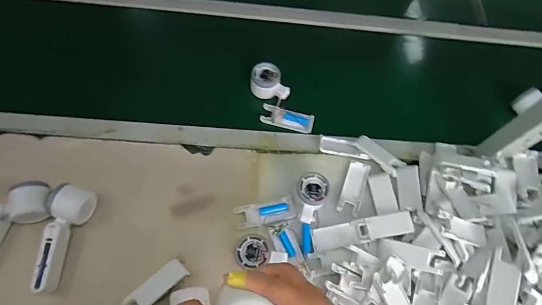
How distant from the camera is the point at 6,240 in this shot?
56.3cm

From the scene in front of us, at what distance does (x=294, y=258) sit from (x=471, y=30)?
2.196 feet

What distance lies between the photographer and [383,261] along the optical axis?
58.3 centimetres

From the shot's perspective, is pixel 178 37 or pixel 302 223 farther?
pixel 178 37

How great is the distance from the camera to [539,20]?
116.3cm

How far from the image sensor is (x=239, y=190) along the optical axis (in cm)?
63.7

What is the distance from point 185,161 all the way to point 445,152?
19.61 inches

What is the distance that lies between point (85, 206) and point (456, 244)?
1.996 ft

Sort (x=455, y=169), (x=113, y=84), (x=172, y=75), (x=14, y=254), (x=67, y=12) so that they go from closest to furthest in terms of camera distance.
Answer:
(x=14, y=254) < (x=455, y=169) < (x=67, y=12) < (x=113, y=84) < (x=172, y=75)

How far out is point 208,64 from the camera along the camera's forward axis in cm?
132.5

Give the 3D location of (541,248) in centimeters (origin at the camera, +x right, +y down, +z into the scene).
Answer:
(42.0, 15.0, 54.7)

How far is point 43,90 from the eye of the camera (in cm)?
97.6

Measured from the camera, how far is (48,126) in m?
0.67

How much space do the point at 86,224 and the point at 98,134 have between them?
170 millimetres

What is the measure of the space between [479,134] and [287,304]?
0.75 meters

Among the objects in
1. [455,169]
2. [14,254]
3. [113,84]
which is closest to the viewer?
[14,254]

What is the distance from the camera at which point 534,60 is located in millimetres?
729

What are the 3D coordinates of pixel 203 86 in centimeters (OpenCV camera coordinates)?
(-26.8, -26.3, 140.5)

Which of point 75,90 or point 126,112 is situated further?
point 126,112

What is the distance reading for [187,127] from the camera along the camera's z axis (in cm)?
67.8

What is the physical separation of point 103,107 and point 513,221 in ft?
3.91

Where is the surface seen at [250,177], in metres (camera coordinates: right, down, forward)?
(-0.038, 0.046, 0.648)
